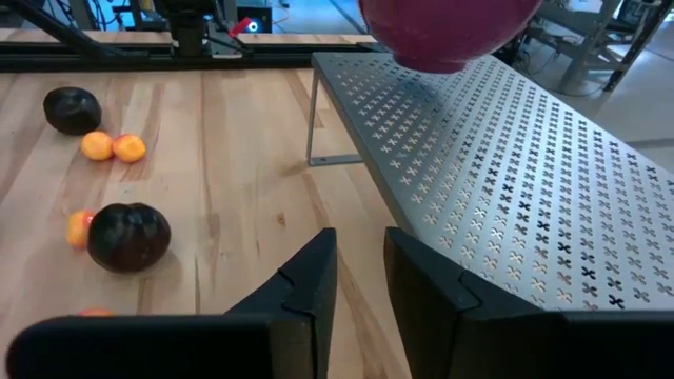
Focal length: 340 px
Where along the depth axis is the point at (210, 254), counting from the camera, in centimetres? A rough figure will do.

Around 32 centimetres.

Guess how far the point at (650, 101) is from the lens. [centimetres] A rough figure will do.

Around 292 centimetres.

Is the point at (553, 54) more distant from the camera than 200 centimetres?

Yes.

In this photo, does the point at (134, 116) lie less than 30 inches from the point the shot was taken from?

Yes.

